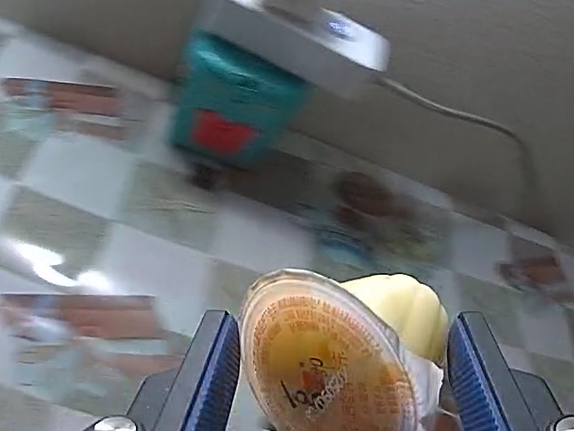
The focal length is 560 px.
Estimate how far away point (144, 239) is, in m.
0.321
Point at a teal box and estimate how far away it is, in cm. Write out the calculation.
Pixel: (238, 102)
Opposite edges: (180, 84), (280, 132)
Span in pixels = √((280 − 180)² + (132 − 84)²) = 111 px
Physical span ≈ 7.4 cm
Depth = focal length × physical span / span in pixels = 560 × 7.4 / 111 = 37.3 cm
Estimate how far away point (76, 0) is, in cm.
37.1
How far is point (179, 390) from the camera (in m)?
0.085
